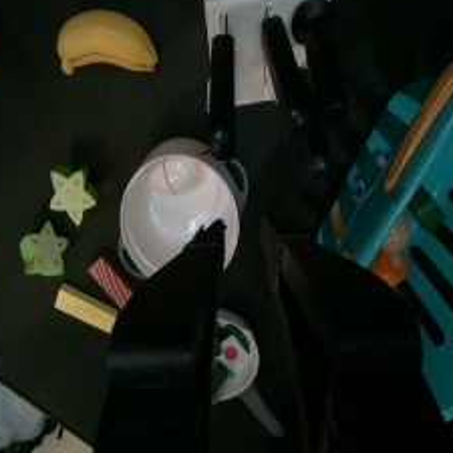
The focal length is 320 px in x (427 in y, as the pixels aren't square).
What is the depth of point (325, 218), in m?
0.349
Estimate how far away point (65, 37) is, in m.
0.264
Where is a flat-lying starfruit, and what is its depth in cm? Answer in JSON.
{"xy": [47, 250], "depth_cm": 35.3}
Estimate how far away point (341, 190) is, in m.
0.333
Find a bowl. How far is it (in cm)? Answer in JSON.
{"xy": [174, 210], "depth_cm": 33.2}
